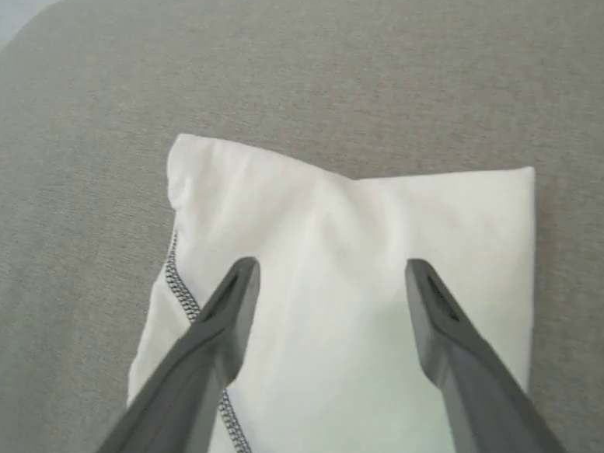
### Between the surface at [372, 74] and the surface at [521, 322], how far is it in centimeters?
Approx. 17.0cm

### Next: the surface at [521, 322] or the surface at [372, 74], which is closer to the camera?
The surface at [521, 322]

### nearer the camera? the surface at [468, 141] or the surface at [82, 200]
The surface at [468, 141]

